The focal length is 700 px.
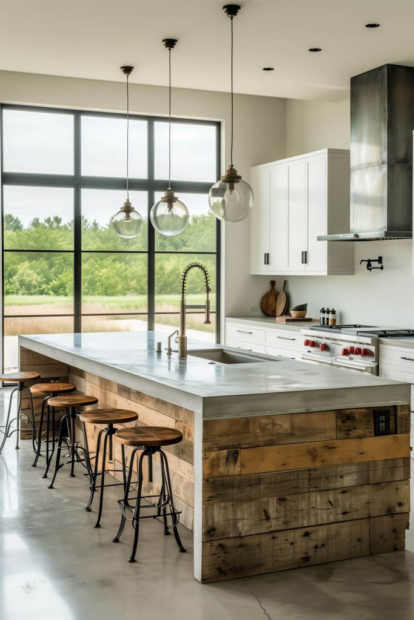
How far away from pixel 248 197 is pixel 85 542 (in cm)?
207

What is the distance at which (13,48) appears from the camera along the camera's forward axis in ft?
17.9

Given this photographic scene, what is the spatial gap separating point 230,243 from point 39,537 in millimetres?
5343

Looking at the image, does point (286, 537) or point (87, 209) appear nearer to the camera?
point (286, 537)

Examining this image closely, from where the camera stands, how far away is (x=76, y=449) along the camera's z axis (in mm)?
5336

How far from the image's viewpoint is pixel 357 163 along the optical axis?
619 cm

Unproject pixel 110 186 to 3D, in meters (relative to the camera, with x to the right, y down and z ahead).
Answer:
(-1.12, -1.43, 8.09)

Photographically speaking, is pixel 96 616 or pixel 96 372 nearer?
pixel 96 616

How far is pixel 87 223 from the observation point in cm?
803

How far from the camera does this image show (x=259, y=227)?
8.27 m

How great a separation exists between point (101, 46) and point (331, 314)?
3.60m

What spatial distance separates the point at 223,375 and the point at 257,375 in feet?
0.57

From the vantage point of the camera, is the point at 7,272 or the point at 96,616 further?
the point at 7,272

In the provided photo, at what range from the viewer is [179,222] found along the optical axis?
470cm

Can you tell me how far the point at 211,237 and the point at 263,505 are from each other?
5.72 meters

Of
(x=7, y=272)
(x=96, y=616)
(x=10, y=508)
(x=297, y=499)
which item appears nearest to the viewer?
(x=96, y=616)

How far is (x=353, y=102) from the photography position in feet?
20.3

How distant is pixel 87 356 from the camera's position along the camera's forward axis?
4.38m

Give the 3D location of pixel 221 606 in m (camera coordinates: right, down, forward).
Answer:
(0.06, 1.21, 2.83)

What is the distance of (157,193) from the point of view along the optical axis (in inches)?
326

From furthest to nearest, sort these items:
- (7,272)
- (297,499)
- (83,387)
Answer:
1. (7,272)
2. (83,387)
3. (297,499)

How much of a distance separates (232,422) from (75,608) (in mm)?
990

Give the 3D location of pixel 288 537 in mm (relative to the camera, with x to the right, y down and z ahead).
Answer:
(378, 1056, 3217)
